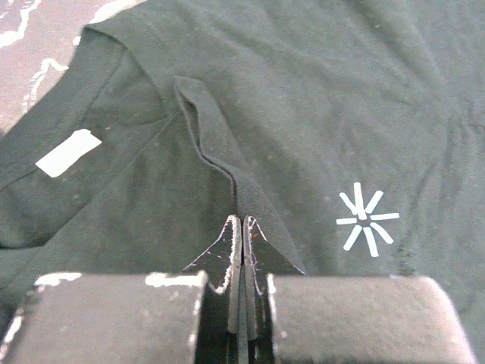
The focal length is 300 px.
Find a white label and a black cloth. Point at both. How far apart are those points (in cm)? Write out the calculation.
White label: at (57, 161), depth ≈ 17.7 cm
Black cloth: at (255, 108), depth ≈ 21.0 cm
Gap across the image ≈ 12.6 cm
Depth gap = 21.0 - 17.7 = 3.3 cm
Distance = √(gap across the image² + depth gap²) = √(12.6² + 3.3²) = 13.0 cm
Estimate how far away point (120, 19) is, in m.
0.198
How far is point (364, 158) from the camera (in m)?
0.223
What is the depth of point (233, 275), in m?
0.080
